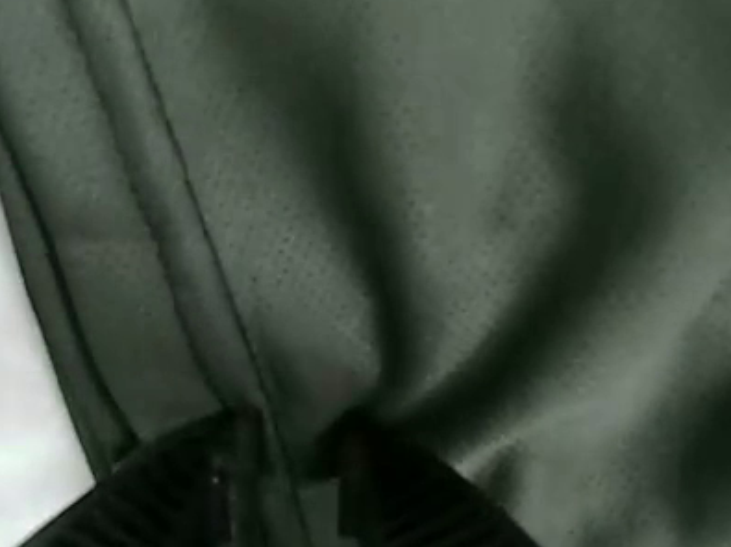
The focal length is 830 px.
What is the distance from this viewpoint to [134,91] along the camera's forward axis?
0.355ft

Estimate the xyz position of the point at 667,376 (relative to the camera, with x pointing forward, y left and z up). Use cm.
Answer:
(13.2, -4.6, -1.6)

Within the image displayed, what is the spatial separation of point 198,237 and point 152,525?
0.039m

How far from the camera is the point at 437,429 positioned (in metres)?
0.128

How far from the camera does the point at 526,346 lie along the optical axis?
0.126 metres

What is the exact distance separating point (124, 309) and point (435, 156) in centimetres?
4.9

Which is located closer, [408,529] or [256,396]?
[408,529]

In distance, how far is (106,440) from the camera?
0.122 meters

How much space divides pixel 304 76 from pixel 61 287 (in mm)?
45

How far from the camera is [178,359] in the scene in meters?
0.121

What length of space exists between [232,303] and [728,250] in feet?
0.231

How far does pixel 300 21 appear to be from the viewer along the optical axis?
0.362ft

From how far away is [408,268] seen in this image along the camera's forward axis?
0.120 metres

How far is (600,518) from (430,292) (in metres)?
0.050

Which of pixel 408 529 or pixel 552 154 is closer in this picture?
pixel 408 529

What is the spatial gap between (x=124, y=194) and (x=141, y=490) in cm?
4.0

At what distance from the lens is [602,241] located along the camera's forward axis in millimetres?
123

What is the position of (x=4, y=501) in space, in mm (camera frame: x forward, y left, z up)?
(124, 55, -35)

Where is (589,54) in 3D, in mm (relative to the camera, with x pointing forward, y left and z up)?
(118, -30, 29)

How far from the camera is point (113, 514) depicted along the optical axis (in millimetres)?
99
